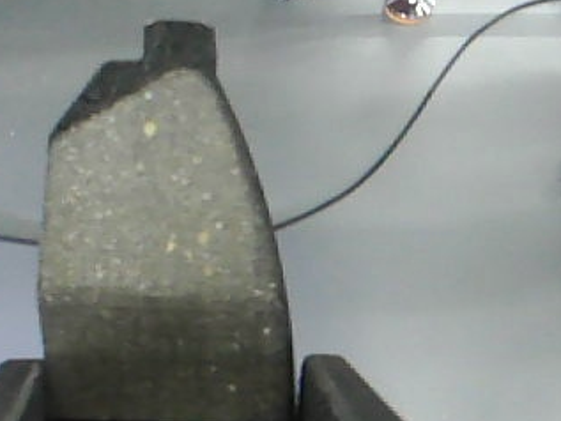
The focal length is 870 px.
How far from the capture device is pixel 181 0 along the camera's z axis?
1.451 m

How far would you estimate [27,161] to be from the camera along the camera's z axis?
1.275m

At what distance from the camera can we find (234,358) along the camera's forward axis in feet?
0.662

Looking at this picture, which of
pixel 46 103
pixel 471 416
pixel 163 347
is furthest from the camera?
pixel 46 103

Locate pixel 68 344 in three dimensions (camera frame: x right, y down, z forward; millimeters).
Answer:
(-49, 31, 200)

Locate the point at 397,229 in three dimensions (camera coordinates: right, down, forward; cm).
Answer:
(15.8, 2.5, 122.9)

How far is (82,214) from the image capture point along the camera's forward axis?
0.202 m

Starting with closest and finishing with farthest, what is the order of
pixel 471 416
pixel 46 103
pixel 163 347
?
1. pixel 163 347
2. pixel 471 416
3. pixel 46 103

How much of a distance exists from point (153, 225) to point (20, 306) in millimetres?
1010

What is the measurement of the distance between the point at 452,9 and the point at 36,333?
2.764 ft

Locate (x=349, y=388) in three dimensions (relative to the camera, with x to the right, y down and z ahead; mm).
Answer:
(8, 22, 109)

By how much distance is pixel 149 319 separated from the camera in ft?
0.672

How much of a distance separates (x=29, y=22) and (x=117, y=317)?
130.6cm

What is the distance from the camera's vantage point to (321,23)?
144.3cm

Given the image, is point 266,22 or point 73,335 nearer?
point 73,335

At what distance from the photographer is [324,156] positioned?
1.279 meters

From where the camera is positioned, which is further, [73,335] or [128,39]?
[128,39]

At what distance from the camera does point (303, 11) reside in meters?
1.455

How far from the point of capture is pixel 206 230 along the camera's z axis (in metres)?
0.202

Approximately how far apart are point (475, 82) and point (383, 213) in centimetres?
29.5

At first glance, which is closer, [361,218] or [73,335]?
[73,335]

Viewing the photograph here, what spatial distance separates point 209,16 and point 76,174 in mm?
1275
